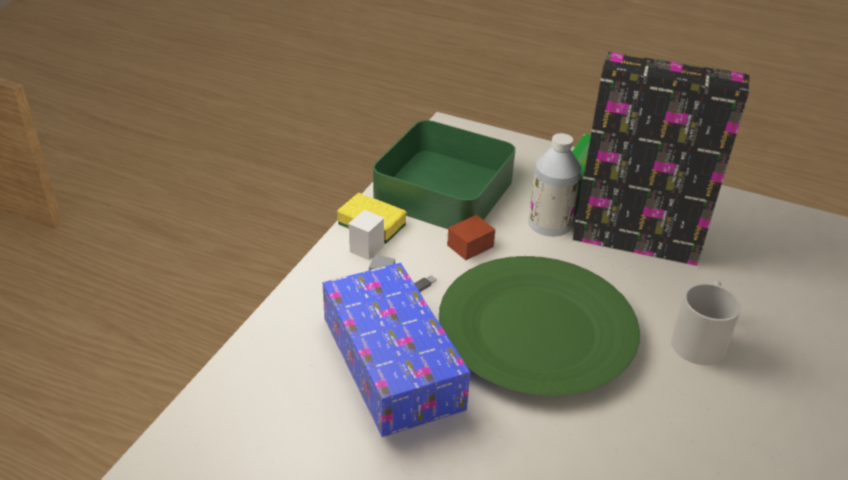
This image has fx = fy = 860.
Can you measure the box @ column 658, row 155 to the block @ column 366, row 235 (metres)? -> 0.42 m.
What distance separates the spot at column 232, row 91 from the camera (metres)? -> 3.16 m.
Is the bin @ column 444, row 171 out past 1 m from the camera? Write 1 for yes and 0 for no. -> 1
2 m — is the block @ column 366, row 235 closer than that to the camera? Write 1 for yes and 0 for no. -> 1
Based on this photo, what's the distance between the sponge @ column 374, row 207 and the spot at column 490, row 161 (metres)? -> 0.24 m.
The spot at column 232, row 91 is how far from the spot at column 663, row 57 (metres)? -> 1.73 m.
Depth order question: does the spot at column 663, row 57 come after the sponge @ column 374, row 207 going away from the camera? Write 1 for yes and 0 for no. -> 1
